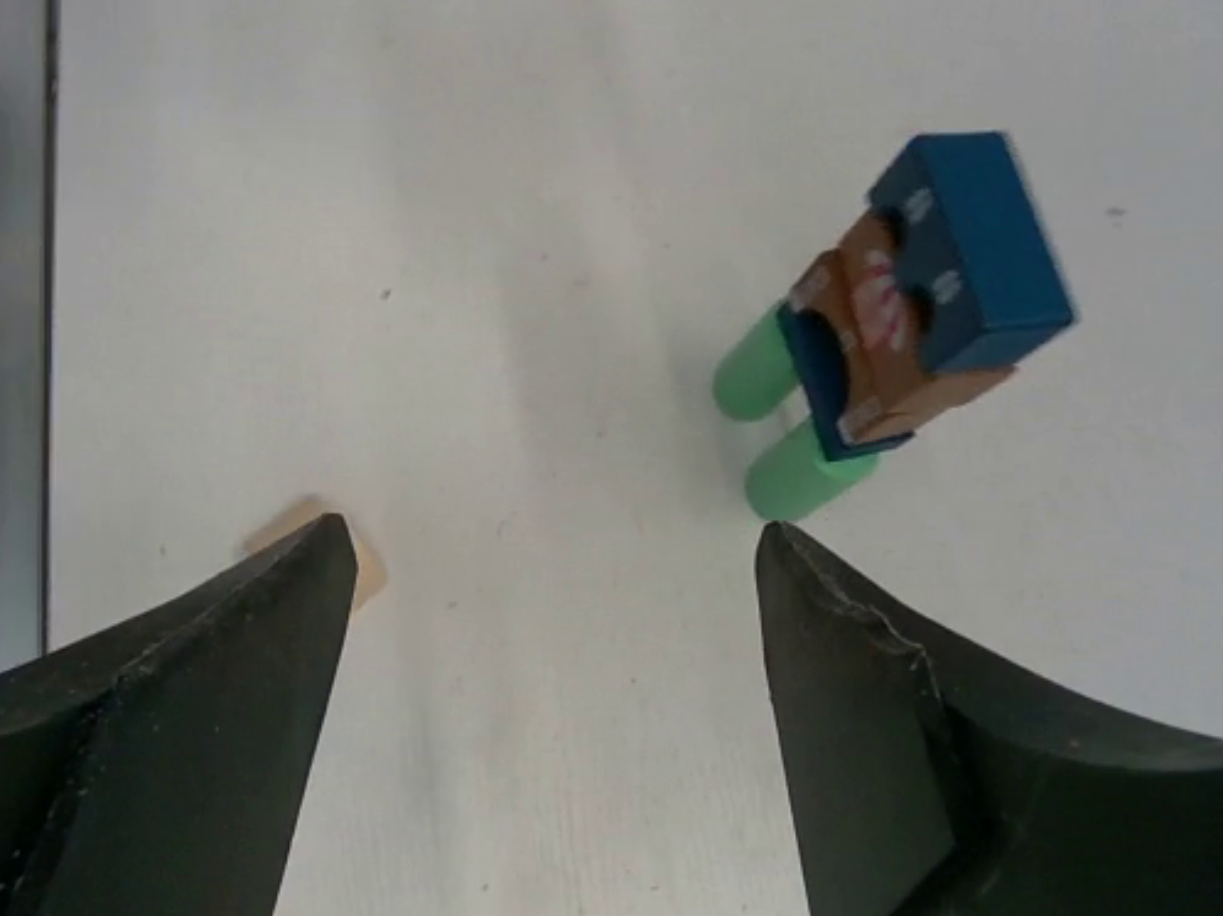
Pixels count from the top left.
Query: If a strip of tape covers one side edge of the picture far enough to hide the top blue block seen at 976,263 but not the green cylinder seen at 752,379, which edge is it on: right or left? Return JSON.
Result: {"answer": "right"}
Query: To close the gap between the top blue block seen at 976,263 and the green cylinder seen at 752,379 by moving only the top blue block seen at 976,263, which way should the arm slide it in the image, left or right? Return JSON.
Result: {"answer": "left"}
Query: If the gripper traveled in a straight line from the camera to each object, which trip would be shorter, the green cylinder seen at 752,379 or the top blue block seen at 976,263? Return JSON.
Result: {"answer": "the top blue block"}
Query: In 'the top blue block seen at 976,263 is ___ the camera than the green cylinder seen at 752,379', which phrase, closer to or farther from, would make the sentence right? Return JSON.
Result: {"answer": "closer to"}
